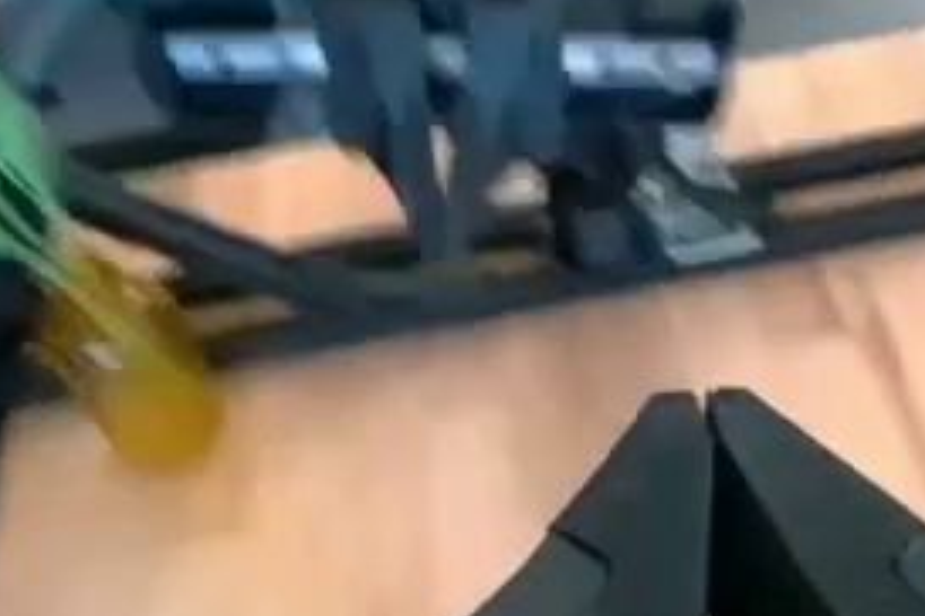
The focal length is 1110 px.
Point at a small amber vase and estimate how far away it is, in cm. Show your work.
Pixel: (113, 340)
Endpoints: (83, 401), (185, 317)
Apparent size = √((185 − 83)² + (401 − 317)²) = 132 px
True size ≈ 6.5 cm
Depth = focal length × true size ÷ apparent size = 1110 × 6.5 ÷ 132 = 54.7 cm
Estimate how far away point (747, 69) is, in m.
0.77
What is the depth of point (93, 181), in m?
0.54
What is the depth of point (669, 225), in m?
0.63
